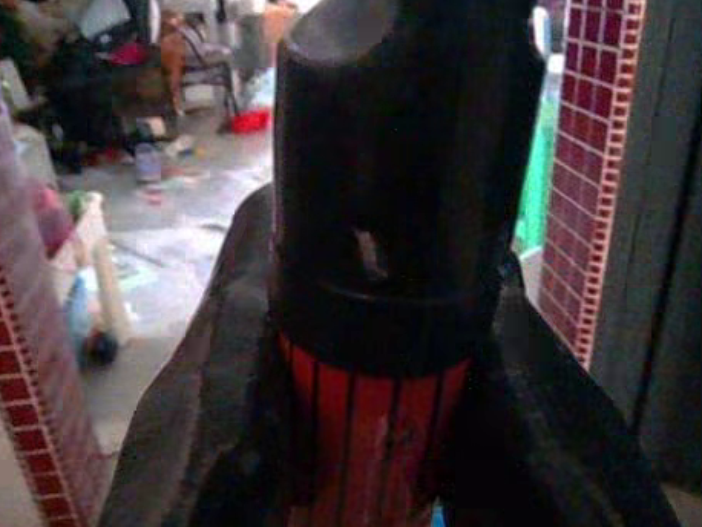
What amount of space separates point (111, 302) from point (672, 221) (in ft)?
3.978

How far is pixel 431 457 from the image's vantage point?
0.236 feet

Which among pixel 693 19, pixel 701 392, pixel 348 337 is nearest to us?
pixel 348 337

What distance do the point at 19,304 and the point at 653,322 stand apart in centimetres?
94.2

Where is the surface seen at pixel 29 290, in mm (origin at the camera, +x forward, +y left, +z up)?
(899, 473, -39)

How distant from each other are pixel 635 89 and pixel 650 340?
407mm

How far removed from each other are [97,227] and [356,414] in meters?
1.450

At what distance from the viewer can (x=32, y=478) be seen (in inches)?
38.39

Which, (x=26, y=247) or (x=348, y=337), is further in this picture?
(x=26, y=247)

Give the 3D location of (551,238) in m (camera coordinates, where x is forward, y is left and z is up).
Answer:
(1.114, -0.349, 0.046)

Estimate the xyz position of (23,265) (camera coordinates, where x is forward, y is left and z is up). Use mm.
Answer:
(880, 473, -3)

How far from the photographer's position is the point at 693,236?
2.981ft

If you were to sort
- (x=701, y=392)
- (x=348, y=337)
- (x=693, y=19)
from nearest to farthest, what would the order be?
1. (x=348, y=337)
2. (x=693, y=19)
3. (x=701, y=392)

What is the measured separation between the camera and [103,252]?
1.453m

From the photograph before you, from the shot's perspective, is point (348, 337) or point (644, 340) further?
point (644, 340)

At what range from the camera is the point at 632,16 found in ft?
2.658

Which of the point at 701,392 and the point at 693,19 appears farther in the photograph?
the point at 701,392

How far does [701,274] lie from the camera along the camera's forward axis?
3.038 ft

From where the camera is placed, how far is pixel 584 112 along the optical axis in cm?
94.9

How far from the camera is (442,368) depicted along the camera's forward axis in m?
0.064

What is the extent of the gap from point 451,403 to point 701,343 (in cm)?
103.9

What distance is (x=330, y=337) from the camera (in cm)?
6.2
